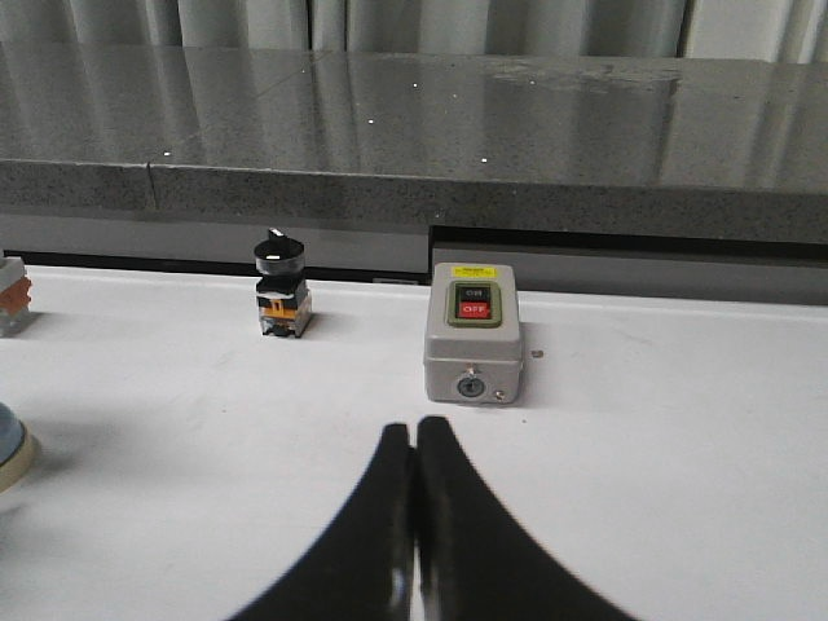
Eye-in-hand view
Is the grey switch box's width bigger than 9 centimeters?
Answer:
no
